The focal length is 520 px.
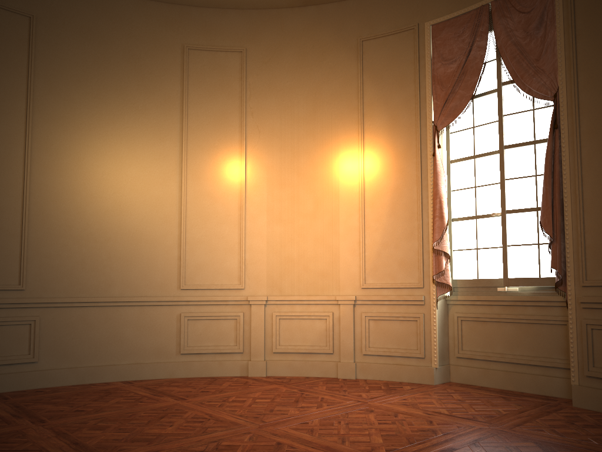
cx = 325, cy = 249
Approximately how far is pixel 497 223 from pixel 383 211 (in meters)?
1.19

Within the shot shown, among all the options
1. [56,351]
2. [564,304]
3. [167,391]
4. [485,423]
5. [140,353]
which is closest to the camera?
[485,423]

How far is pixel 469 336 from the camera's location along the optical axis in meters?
5.28

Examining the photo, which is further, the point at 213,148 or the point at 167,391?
the point at 213,148

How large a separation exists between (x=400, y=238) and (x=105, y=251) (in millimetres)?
3152

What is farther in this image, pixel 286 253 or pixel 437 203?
pixel 286 253

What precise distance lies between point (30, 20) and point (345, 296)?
4.31 metres

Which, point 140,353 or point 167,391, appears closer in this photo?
point 167,391

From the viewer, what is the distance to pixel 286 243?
5.92 metres

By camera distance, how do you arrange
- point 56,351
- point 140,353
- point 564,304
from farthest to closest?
point 140,353
point 56,351
point 564,304

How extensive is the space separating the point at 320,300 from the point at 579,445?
123 inches

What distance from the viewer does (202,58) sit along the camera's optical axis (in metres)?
6.06

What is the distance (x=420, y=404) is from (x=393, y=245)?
1818mm

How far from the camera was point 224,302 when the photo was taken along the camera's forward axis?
231 inches

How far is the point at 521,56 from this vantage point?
4774mm

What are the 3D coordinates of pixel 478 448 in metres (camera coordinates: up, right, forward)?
(-1.19, 0.91, 3.11)

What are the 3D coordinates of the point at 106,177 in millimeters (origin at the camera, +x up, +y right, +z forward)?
(784, -2364, 5630)

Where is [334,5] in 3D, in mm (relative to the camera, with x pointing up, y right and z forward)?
(2827, 112, 6020)

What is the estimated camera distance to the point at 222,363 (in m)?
5.80

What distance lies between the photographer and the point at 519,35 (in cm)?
483

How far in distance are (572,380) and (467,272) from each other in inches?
58.0

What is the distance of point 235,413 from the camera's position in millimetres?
4047

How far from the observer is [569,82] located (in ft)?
14.4
